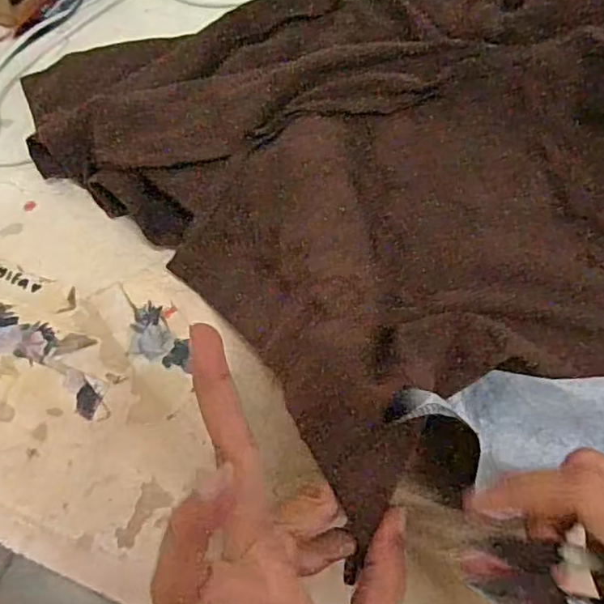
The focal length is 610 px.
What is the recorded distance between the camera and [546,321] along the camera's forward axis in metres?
0.39

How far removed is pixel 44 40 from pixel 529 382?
497 mm

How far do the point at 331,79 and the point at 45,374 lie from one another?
0.29m

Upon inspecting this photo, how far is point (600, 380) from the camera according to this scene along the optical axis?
34.8cm

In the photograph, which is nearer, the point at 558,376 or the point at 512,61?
the point at 558,376

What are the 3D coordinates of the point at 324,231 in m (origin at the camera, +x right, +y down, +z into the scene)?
(0.015, -0.049, 0.415)

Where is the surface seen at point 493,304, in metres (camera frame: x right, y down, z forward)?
(0.122, 0.001, 0.390)

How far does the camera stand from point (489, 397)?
14.36 inches

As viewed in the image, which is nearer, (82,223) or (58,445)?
(58,445)

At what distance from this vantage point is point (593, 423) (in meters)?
0.35

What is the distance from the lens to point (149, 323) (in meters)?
0.41

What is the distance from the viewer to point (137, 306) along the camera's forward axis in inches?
16.39

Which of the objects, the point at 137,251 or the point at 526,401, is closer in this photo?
the point at 526,401

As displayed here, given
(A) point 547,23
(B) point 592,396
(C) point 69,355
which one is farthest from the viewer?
(A) point 547,23

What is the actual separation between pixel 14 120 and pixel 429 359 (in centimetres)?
38.9

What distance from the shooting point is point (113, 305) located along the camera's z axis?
417mm

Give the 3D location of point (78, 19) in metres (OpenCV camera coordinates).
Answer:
(-0.207, -0.262, 0.545)

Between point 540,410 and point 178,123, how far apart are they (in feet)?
1.00

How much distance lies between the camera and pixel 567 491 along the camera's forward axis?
204 mm

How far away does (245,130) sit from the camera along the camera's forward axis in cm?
42.8

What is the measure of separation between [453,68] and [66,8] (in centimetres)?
36.5

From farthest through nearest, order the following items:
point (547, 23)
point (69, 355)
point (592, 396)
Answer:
point (547, 23) → point (69, 355) → point (592, 396)

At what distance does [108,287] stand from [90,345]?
0.144 ft
